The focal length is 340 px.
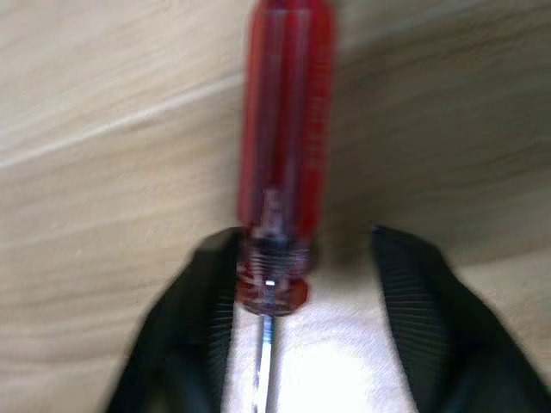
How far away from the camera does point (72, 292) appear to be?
13.4cm

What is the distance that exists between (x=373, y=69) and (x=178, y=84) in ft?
0.21

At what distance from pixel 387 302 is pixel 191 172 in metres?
0.08

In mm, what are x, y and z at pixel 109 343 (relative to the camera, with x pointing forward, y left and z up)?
(132, 65, -53)

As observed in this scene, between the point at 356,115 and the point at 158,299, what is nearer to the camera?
the point at 158,299

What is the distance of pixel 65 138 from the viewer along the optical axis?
0.13 meters

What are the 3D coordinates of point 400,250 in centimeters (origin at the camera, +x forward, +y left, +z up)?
(8.3, -3.1, -1.0)

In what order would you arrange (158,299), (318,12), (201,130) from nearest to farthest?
1. (158,299)
2. (318,12)
3. (201,130)

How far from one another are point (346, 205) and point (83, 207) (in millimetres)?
99

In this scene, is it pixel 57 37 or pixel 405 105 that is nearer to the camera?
pixel 405 105

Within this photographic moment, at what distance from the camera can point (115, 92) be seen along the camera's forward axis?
12.3 centimetres

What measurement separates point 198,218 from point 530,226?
0.343 feet

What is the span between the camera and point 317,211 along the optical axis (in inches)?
4.13

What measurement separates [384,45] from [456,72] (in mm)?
23

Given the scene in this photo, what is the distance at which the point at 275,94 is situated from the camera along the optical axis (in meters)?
0.10

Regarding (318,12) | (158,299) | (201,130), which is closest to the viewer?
(158,299)

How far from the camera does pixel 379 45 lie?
0.10 meters

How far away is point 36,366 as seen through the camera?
0.14 m

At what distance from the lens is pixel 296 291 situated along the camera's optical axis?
0.351 feet

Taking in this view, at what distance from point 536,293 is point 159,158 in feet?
0.42

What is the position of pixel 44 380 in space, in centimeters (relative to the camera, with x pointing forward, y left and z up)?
(14.0, 9.6, -7.2)

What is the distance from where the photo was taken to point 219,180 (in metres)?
0.12
